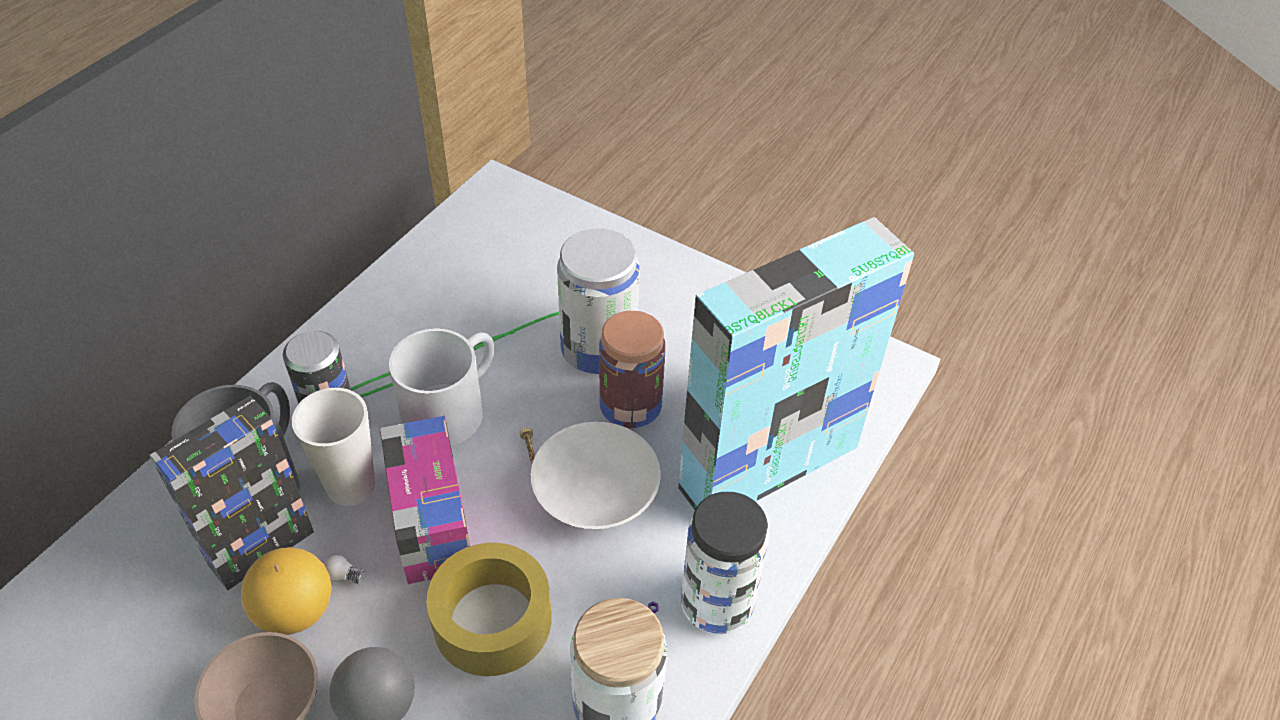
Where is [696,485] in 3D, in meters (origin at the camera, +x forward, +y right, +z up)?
(1.078, 0.055, -0.123)

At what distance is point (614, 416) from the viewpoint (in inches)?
45.70

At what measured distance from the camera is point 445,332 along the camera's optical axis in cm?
113.9

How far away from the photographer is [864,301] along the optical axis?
960 millimetres

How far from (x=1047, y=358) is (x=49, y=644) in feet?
6.162

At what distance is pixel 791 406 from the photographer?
101.9 centimetres

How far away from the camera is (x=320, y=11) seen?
125.3 cm

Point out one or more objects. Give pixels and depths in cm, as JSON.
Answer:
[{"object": "bulb", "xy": [343, 570], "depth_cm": 103.5}, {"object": "box", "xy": [423, 496], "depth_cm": 101.9}]

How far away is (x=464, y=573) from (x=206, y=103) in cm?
57.3

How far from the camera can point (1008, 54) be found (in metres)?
2.967

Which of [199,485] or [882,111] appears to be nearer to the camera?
[199,485]

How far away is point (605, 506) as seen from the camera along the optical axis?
1106 mm

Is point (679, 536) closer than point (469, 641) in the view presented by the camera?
No

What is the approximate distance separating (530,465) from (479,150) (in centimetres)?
147.8

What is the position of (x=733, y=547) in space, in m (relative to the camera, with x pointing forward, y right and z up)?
(0.918, 0.078, -0.156)

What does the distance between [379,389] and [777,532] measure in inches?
17.83

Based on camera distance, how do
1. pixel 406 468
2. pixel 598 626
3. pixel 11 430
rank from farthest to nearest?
pixel 11 430
pixel 406 468
pixel 598 626

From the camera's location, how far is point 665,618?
1.032 m
